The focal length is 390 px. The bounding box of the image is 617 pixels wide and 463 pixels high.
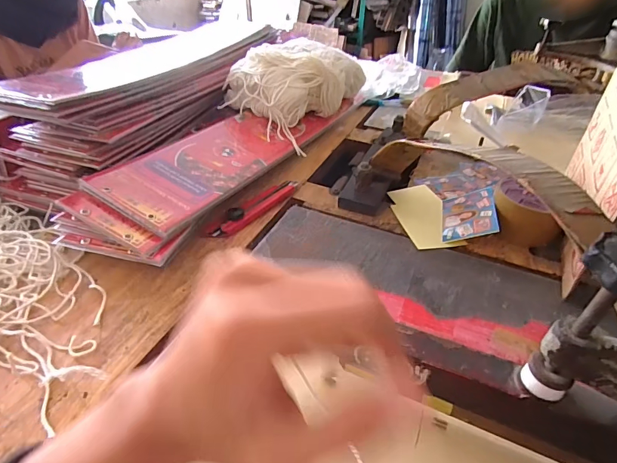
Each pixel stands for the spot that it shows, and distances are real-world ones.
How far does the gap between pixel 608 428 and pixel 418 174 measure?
16.13 inches

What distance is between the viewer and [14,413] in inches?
10.90

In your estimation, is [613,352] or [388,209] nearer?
[613,352]

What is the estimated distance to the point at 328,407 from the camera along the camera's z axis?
12.7 centimetres

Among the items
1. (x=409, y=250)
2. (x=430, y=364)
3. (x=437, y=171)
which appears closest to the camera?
(x=430, y=364)

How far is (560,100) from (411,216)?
0.861 feet

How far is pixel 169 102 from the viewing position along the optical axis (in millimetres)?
534

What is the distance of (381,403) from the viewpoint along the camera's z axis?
126mm

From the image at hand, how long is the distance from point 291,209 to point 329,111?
0.24m

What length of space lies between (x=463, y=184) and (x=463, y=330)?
0.26 metres

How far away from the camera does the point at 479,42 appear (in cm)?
113.1

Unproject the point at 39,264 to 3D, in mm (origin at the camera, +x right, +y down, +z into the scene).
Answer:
(-265, 32, 383)

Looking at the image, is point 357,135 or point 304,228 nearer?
point 304,228

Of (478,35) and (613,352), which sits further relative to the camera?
(478,35)

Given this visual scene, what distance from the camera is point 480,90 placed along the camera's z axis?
57.3 cm

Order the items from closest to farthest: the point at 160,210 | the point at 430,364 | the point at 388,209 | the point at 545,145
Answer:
the point at 430,364, the point at 160,210, the point at 388,209, the point at 545,145

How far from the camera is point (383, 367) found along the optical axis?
0.13 metres

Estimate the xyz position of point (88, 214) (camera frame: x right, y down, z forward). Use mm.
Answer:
(-210, -16, 373)

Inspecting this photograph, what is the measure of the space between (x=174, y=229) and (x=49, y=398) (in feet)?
0.54

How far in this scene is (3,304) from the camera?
0.34m

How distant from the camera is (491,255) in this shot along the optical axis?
17.01 inches

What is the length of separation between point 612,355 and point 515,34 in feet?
3.81

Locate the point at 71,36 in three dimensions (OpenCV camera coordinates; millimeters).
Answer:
(-607, -502, 1002)
